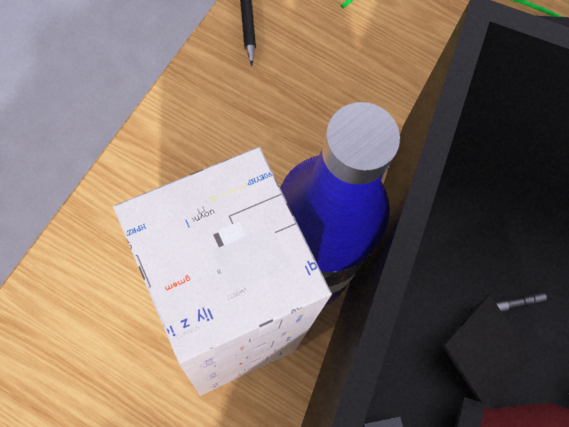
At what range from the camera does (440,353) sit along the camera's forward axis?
0.503 metres

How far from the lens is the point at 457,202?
1.762 feet

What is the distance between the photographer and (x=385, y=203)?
374 mm

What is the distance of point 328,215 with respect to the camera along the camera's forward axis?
348 millimetres

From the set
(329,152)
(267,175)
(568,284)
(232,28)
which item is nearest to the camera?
(329,152)

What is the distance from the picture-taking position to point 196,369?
34.0cm

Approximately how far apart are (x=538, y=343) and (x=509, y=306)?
0.108 ft

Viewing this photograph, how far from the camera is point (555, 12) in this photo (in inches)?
23.47

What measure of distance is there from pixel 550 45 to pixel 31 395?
0.382 metres

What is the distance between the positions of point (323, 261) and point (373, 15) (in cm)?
27.9

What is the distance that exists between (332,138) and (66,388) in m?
0.287

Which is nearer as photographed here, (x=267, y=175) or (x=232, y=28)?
(x=267, y=175)

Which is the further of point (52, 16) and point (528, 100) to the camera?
point (52, 16)

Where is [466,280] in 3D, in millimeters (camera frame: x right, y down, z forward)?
(129, 48, 520)

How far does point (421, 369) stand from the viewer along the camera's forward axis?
0.498 m

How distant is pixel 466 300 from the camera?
515mm

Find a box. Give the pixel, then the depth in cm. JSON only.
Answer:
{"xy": [225, 268], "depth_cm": 30.8}

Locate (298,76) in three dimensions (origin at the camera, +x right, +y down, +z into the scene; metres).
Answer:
(0.011, -0.106, 0.563)
